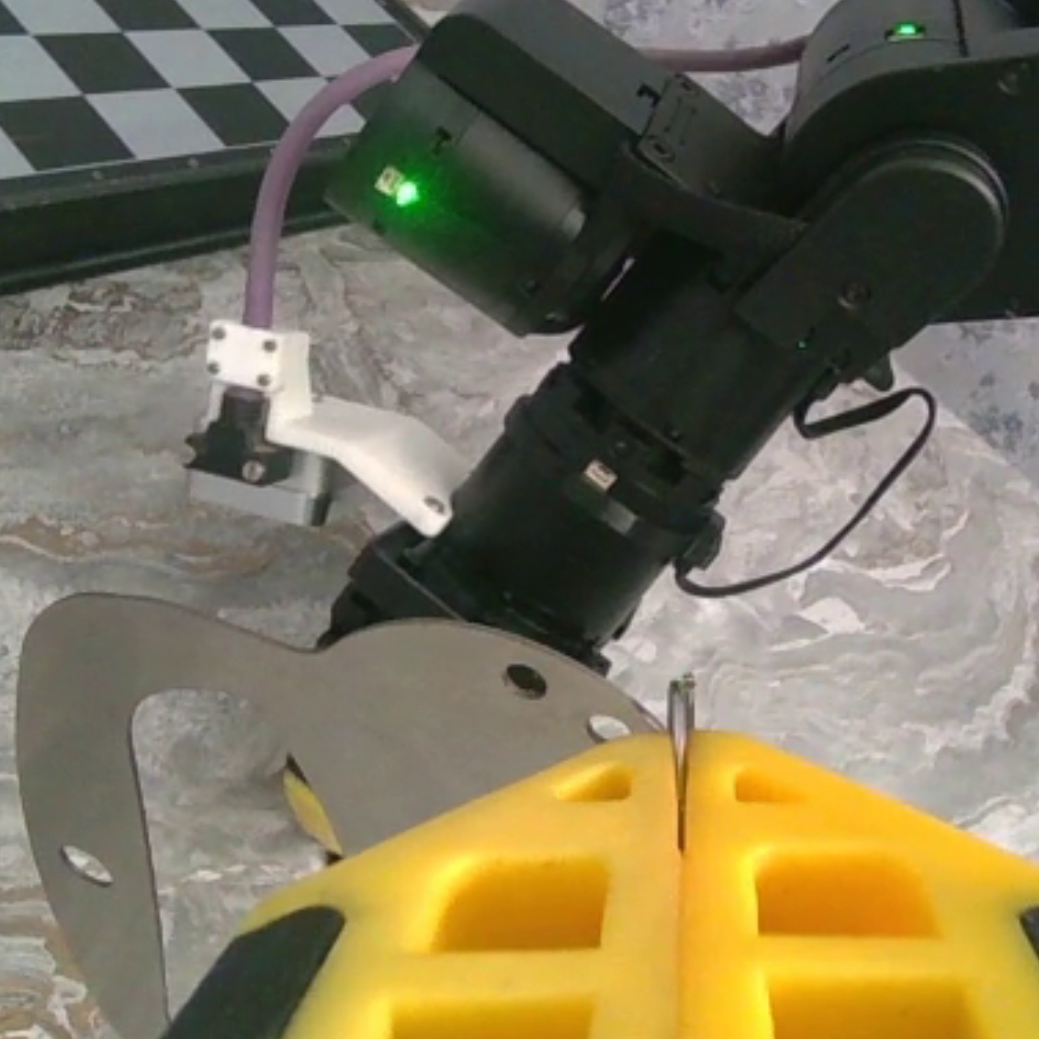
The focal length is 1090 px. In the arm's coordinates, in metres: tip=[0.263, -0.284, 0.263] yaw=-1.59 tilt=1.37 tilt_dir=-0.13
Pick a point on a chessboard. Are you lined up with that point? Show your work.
Chessboard: at (15, 108)
Going straight down, the gripper lands: below the image
Gap right in the image ≈ -0.183 m
Gap up in the image ≈ 0.332 m
Image right, in the arm's axes = (cos(yaw), sin(yaw)) = (cos(-1.59), sin(-1.59)) = (-0.019, -1.000)
Image up, in the arm's axes = (-sin(yaw), cos(yaw)) = (1.000, -0.019)
Move = gap right × image right + gap up × image up = -0.183 × (-0.019, -1.000) + 0.332 × (1.000, -0.019) = (0.335, 0.177) m
New position = tip + move = (0.263, -0.284) + (0.335, 0.177) = (0.598, -0.107) m
Distance to move = √(0.335² + 0.177²) = 0.379 m
Lined up (within 0.02 m)? 0.379 ≥ 0.02, so no
